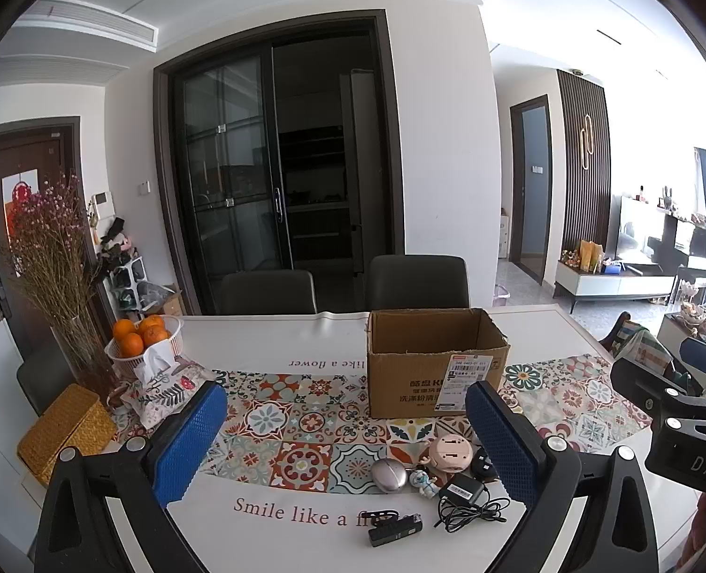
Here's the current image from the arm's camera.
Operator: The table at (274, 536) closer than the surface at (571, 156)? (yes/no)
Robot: Yes
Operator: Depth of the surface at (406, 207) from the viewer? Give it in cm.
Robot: About 157.0 cm
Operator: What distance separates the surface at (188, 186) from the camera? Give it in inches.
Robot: About 65.5 in
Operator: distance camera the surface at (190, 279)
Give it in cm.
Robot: About 189.2 cm
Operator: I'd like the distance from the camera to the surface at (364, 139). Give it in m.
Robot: About 1.624 m
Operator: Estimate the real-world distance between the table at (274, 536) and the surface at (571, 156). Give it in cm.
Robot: About 318.7 cm
